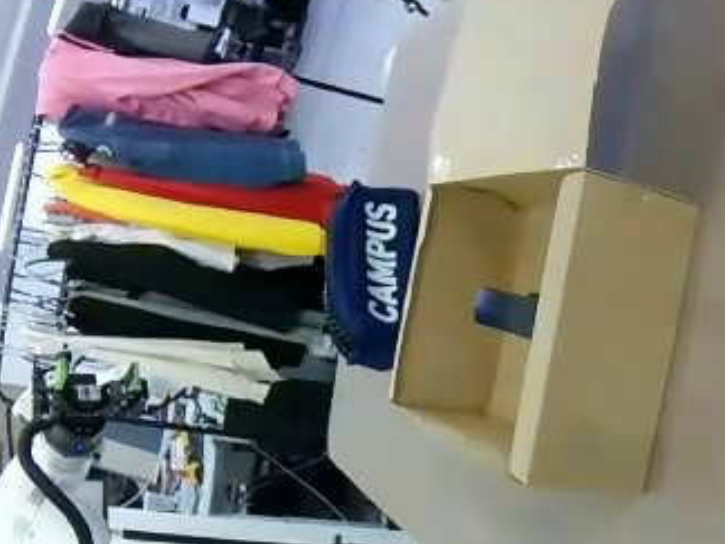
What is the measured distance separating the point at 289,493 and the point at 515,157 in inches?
128.02

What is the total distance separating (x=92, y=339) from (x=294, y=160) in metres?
0.695

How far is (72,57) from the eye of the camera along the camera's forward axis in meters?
2.052

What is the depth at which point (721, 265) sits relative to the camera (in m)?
0.426

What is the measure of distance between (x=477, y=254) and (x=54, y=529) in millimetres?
724

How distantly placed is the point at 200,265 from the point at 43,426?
3.597 feet

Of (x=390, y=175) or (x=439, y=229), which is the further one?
(x=390, y=175)

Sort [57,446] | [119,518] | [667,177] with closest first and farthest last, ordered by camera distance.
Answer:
[667,177], [57,446], [119,518]

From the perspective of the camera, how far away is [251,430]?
2928mm

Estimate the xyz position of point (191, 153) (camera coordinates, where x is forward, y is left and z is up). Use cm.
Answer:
(199.6, 43.1, 30.0)

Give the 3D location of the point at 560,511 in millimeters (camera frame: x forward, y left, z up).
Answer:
(536, -136, -167)

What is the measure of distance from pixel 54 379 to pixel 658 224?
780mm

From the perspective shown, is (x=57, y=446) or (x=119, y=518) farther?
(x=119, y=518)

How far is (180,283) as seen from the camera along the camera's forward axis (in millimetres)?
2031

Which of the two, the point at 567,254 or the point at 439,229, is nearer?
the point at 567,254

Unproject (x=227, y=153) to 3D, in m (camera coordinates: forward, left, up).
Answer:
(2.021, 0.344, 0.300)

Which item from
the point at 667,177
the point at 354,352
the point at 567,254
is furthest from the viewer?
the point at 354,352

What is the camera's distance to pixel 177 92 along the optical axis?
2112 mm

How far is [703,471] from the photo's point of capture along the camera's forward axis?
0.408 m

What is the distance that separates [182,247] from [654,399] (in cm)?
166.3

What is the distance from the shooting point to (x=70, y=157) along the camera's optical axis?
202.7cm

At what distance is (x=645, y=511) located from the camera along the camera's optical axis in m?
0.448

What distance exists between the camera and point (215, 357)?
2095 mm
